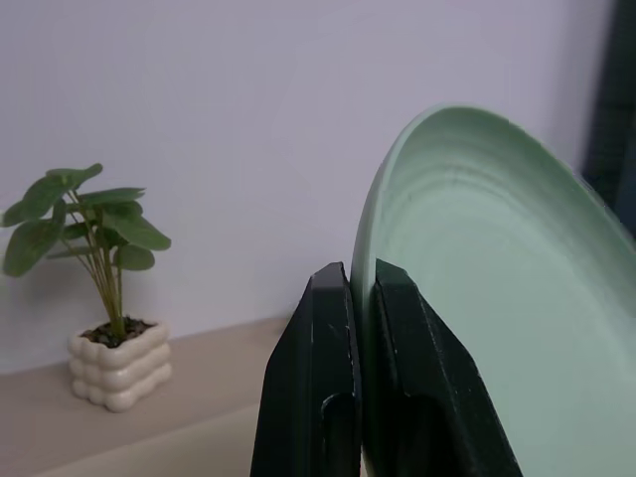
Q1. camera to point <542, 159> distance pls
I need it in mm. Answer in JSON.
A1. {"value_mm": 184}

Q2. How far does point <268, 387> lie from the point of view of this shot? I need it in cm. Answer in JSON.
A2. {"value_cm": 6.3}

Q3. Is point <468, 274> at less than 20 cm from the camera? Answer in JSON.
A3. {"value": true}

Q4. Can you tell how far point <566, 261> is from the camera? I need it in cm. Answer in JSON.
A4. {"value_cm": 19.1}

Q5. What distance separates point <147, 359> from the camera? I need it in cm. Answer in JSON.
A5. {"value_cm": 45.8}

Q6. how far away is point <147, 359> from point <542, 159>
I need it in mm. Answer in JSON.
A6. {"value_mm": 448}

